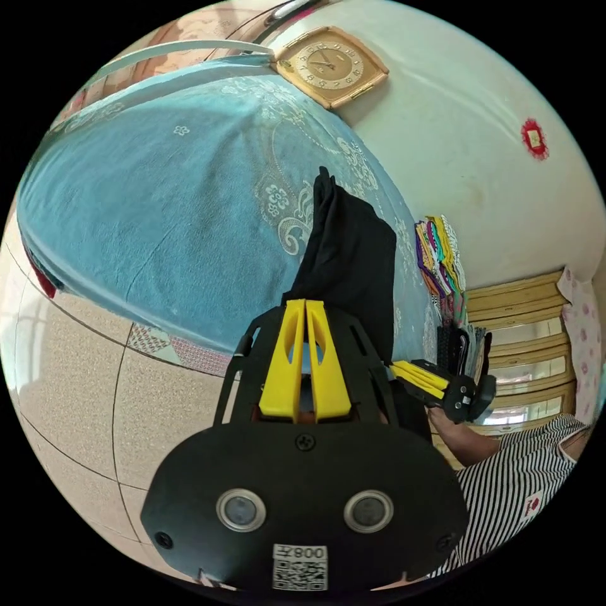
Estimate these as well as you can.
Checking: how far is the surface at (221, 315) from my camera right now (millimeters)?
193
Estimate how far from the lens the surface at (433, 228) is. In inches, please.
37.6
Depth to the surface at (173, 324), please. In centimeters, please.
17.4
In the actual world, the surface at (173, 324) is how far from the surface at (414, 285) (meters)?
0.954
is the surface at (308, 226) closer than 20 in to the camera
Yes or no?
Yes
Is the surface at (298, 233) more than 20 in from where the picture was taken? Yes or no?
No
